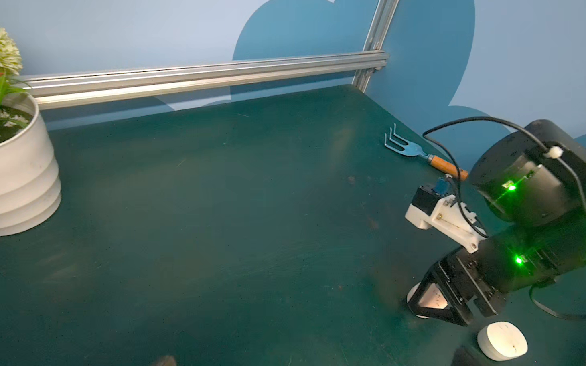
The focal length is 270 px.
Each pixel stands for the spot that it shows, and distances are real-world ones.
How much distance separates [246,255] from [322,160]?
24.7cm

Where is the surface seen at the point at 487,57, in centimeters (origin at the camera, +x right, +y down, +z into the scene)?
(41.4, -24.6, 57.9)

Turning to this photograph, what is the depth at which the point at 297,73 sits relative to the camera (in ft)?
2.001

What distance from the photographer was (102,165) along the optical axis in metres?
0.417

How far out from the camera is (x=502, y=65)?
561 mm

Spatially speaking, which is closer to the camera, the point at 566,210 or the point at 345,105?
the point at 566,210

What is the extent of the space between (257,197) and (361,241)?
0.176 m

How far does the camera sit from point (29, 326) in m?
0.262

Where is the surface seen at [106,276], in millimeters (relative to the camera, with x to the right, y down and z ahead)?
(-208, 98, 307)

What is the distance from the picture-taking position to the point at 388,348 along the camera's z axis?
0.306 metres

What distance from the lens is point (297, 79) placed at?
68.4 centimetres

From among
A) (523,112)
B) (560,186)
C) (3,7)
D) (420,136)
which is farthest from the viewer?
(420,136)

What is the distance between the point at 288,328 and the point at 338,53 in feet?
1.974

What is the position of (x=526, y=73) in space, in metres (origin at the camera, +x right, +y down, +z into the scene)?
(0.465, -0.200, 0.534)

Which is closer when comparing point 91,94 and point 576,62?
point 91,94

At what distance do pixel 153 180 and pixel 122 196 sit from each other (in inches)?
1.76

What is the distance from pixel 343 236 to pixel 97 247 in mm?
321

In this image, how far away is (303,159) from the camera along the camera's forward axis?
0.522m

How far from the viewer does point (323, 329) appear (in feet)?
1.012

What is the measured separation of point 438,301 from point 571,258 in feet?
0.421

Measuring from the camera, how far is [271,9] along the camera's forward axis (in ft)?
1.811

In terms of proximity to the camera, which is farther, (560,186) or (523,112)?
(523,112)

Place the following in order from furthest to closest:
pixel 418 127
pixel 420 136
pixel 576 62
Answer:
1. pixel 418 127
2. pixel 420 136
3. pixel 576 62
